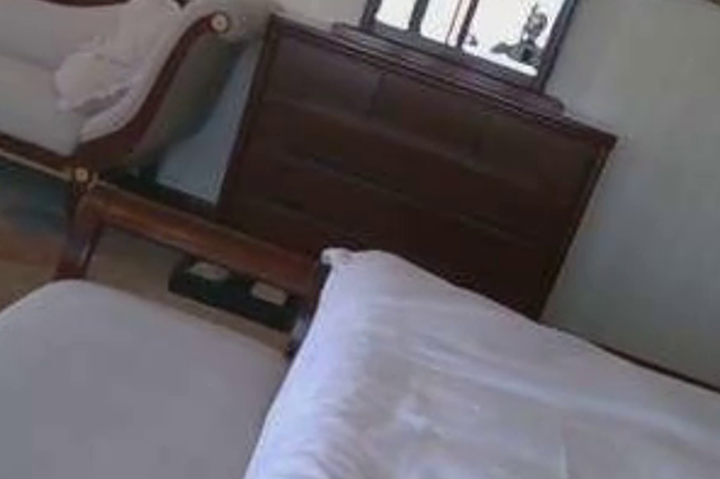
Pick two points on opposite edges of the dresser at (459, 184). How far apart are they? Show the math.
Actual size ≈ 114.6 cm
Edge pixels: (243, 113), (578, 224)
Size in the image = √((578 - 243)² + (224 - 113)²) = 353 px
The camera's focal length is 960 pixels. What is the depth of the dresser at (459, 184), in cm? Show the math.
Depth = focal length · actual size / size in the image = 960 · 114.6 / 353 = 311.7 cm
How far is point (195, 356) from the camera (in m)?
1.538
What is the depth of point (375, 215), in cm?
317.2
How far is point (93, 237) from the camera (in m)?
1.698
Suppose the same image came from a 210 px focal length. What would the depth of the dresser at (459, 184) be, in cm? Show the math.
Depth = focal length · actual size / size in the image = 210 · 114.6 / 353 = 68.2 cm
